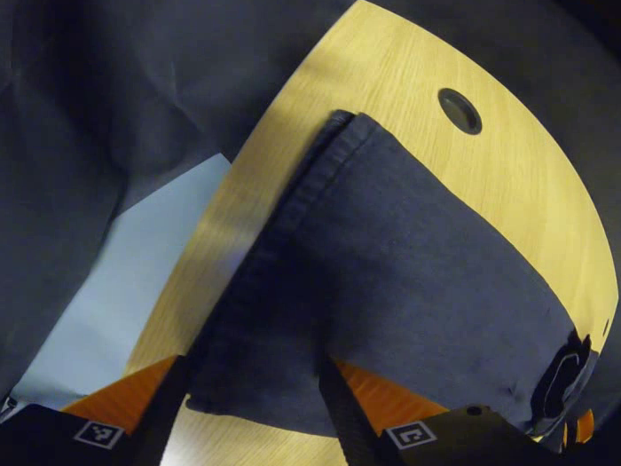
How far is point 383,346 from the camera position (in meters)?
0.157

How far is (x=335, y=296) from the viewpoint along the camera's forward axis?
0.512 feet

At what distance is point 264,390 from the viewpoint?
139 mm

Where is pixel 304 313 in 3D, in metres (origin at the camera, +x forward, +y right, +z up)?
(0.151, -0.002, -0.050)

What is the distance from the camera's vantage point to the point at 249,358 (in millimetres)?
141

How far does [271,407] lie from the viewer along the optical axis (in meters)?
0.139

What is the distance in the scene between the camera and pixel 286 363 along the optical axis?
144 mm

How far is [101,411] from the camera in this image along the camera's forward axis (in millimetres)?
58

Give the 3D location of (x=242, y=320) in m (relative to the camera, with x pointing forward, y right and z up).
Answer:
(0.144, -0.036, -0.054)

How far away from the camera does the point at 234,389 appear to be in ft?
0.446

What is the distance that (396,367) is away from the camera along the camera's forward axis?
0.157 metres
